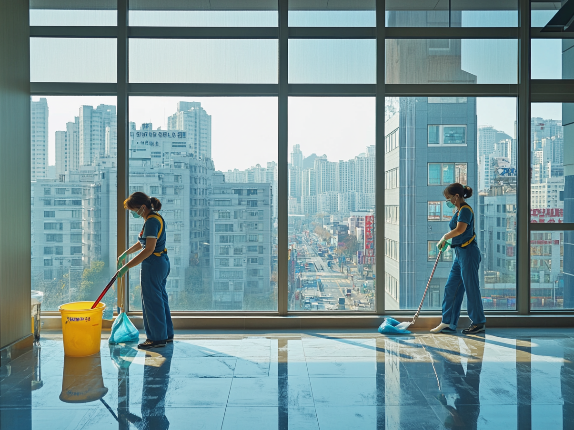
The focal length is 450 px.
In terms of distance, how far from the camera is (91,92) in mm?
4403

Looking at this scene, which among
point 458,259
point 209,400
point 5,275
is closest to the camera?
point 209,400

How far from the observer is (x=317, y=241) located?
14.9ft

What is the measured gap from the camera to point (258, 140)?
177 inches

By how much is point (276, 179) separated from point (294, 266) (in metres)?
0.89

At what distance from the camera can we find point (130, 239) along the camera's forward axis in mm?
4476

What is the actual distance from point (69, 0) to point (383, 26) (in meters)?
3.08

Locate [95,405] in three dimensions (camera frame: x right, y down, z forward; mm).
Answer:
(-1098, 1091, 2575)

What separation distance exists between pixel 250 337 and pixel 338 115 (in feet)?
7.60

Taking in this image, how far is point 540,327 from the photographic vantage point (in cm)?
447

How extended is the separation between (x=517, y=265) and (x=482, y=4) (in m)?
2.65

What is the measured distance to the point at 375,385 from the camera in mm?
2893

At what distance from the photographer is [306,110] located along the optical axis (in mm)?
4513

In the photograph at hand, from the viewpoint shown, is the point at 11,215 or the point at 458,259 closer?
the point at 11,215

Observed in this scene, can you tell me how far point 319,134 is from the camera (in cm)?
453

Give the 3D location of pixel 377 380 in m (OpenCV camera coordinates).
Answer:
(0.60, 1.09, 2.98)

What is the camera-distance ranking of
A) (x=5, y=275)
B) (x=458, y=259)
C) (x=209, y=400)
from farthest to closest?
(x=458, y=259), (x=5, y=275), (x=209, y=400)

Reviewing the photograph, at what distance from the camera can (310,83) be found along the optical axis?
4.47 metres

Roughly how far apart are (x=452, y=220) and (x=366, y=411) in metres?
2.32

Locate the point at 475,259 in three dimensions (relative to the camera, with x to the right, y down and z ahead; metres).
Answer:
(1.72, 0.41, 4.14)

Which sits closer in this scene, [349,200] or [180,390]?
[180,390]

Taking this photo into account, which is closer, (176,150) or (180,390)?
(180,390)

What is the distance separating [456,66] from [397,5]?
85 centimetres
